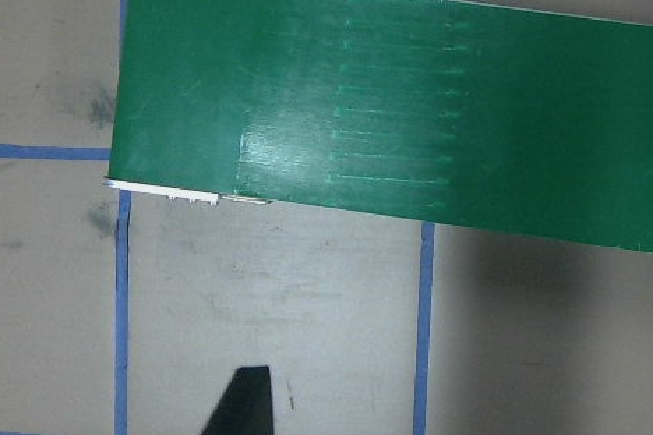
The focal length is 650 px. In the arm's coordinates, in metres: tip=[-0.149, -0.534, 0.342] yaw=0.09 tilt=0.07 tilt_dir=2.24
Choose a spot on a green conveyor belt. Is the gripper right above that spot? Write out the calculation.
Green conveyor belt: at (607, 133)
Where the gripper would land: (447, 211)
Error right in the image: about 0.107 m
Error up in the image: about 0.051 m
Image right, in the arm's axes = (cos(yaw), sin(yaw)) = (cos(0.09), sin(0.09)) = (0.996, 0.090)
Image up, in the arm's axes = (-sin(yaw), cos(yaw)) = (-0.090, 0.996)
Move = error right * image right + error up * image up = 0.107 * (0.996, 0.090) + 0.051 * (-0.090, 0.996) = (0.102, 0.060) m
Target = tip + move = (-0.149, -0.534) + (0.102, 0.060) = (-0.047, -0.474) m
Distance to move = sqrt(0.102^2 + 0.060^2) = 0.118 m
Lined up (within 0.02 m)? 0.118 >= 0.02, so no
